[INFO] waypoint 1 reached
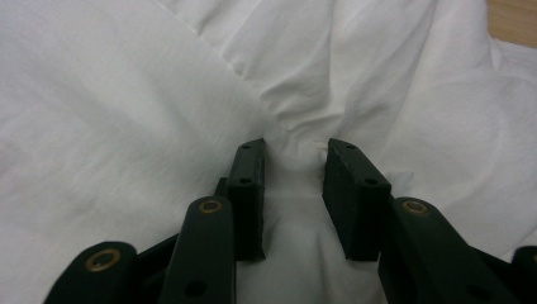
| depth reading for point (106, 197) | 11.9 centimetres |
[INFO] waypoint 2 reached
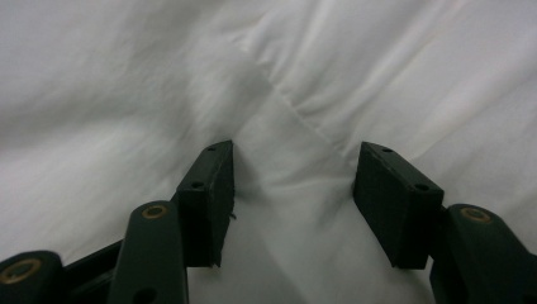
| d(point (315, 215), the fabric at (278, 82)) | 7.5 centimetres |
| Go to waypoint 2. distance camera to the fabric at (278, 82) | 15.0 centimetres |
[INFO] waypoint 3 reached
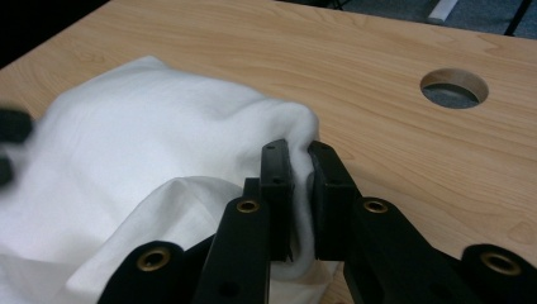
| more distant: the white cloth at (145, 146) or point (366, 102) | point (366, 102) |
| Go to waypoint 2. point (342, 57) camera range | 15.0 centimetres |
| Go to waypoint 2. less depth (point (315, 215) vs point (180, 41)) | point (315, 215) |
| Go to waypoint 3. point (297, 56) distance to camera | 29.5 centimetres |
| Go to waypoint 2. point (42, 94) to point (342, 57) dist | 16.4 centimetres |
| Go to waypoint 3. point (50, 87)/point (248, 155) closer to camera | point (248, 155) |
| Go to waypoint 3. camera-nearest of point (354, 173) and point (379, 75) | point (354, 173) |
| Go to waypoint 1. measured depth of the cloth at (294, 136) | 13.7 centimetres |
